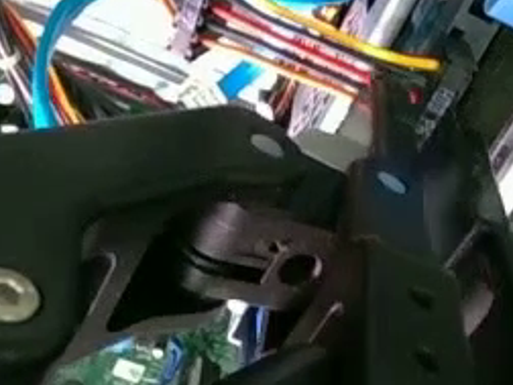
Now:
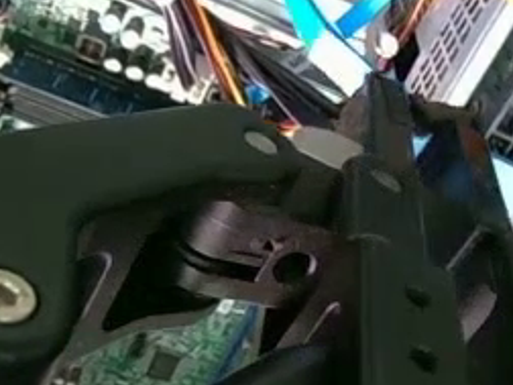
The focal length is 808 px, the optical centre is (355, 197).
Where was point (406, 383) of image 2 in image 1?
on the gripper
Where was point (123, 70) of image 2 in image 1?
[0, 126]
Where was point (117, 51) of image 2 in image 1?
out of view
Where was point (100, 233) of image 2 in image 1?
on the gripper
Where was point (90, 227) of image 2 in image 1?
on the gripper
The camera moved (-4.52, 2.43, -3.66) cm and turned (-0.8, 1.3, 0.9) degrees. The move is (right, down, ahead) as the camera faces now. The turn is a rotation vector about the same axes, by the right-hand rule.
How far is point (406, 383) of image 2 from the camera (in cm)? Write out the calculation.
Match in image 1: it moves with the camera, so can't triangulate
Depth by eye ≈ 7.8 cm
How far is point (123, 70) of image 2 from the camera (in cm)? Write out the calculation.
Match in image 1: (0, 126)
Lens distortion: small
Without the rotation = (0, 126) rotated by (0.8, -1.3, -0.9) degrees = (-24, 120)
Parallax in x = -24 − 123 = -147 px
Pixels from centre = -24 − 355 = -379 px
Depth = (focal length × move right − pixels from centre × move ahead) ÷ parallax = (808 × (-4.52) − (-379) × (-3.66)) ÷ (-147) = (-3652.16 − 1387.14) ÷ (-147) = -5039.3 ÷ (-147) = 34.3 cm
